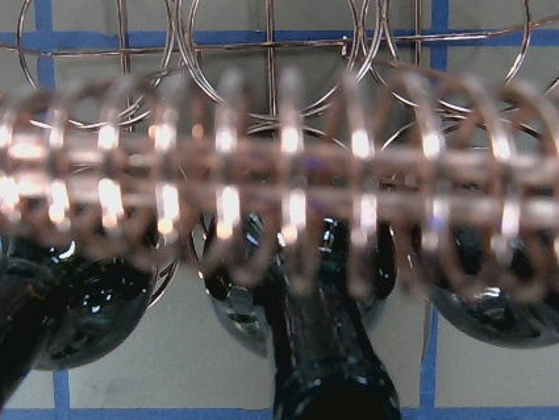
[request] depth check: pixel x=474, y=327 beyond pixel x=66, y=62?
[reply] No
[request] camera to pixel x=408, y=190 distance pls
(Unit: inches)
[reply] The photo places pixel x=408, y=190 at a depth of 5.5 inches.
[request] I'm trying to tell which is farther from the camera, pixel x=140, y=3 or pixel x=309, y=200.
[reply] Of pixel x=140, y=3 and pixel x=309, y=200, the camera is farther from pixel x=140, y=3.
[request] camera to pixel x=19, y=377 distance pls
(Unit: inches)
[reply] The estimated depth of pixel x=19, y=377 from the camera is 5.8 inches.
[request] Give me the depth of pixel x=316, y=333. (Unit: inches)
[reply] The camera sees pixel x=316, y=333 at a depth of 5.8 inches.
